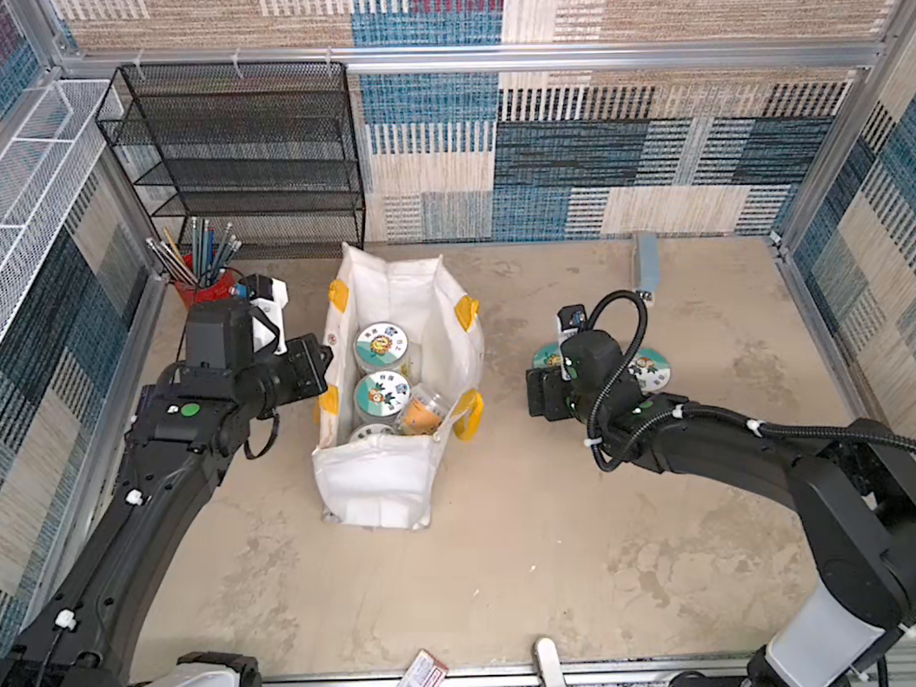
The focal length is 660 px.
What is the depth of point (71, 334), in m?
0.996
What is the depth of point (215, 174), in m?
1.129
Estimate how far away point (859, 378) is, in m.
1.079
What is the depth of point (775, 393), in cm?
102.7
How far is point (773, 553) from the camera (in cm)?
87.1
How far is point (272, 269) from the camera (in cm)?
120.7
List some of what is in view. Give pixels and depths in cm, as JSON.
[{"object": "white clip on rail", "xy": [550, 667], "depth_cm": 76.0}, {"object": "pens in cup", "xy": [209, 259], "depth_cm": 106.6}, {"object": "black mesh shelf rack", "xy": [196, 140], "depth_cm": 109.0}]
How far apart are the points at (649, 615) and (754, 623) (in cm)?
12.7
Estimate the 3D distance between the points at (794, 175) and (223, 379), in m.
1.037
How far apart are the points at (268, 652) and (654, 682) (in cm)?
46.8
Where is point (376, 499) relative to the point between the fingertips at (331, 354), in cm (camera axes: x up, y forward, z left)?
-20.1, 7.4, -4.8
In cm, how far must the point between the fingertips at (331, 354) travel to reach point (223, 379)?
22.0
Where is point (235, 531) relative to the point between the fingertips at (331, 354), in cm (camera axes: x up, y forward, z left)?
-24.9, 9.0, 14.7
